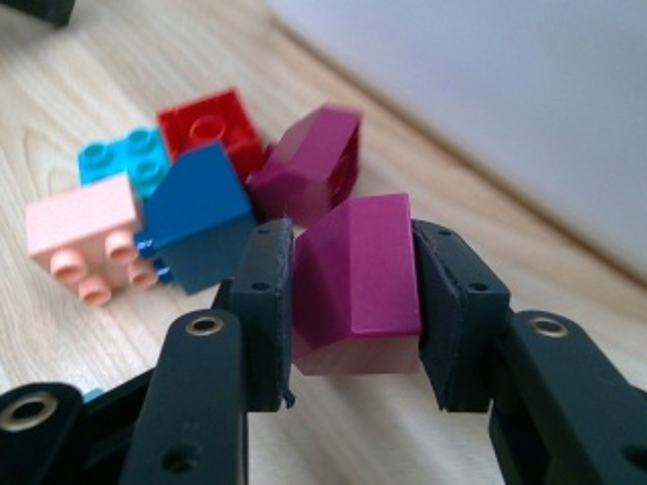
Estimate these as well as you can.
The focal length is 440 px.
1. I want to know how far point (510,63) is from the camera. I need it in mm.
122mm
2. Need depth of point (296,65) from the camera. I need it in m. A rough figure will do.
0.21m
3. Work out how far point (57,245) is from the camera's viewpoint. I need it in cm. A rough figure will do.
12cm
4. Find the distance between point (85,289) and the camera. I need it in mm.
134mm
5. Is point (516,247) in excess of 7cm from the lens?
yes
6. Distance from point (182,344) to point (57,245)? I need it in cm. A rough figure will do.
8cm
